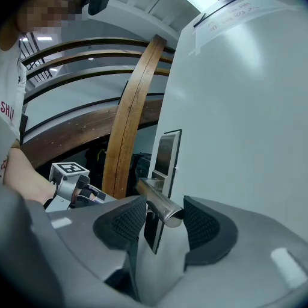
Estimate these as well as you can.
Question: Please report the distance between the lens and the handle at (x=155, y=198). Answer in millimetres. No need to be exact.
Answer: 112 mm

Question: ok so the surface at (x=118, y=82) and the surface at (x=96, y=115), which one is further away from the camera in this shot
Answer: the surface at (x=118, y=82)

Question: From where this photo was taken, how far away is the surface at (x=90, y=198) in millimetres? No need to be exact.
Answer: 153 mm

